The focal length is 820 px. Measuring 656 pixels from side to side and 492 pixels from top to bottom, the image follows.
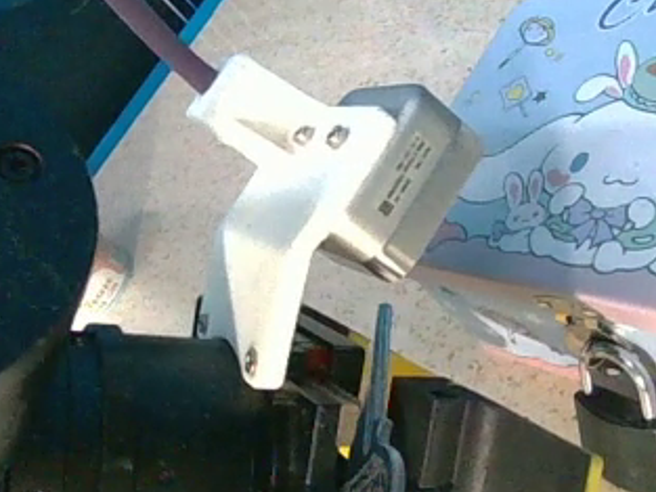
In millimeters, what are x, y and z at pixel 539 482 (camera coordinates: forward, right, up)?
(184, 48, -54)

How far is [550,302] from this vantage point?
23.6 cm

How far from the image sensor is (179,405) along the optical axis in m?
0.18

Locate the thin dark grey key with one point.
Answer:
(372, 436)

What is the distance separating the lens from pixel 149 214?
626 millimetres

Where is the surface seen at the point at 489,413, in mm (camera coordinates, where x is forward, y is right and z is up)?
(177, 35, -37)

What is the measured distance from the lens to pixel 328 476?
16.9cm

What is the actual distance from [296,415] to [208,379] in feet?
0.07

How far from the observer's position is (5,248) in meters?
0.11

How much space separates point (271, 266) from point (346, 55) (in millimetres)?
415

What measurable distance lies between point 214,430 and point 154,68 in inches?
29.31

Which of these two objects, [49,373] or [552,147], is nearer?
[49,373]

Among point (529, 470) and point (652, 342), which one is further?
point (652, 342)

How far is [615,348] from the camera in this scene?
0.23 meters

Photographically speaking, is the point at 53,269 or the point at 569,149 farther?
the point at 569,149

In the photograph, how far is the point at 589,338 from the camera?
236 mm

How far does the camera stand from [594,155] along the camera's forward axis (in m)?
0.25
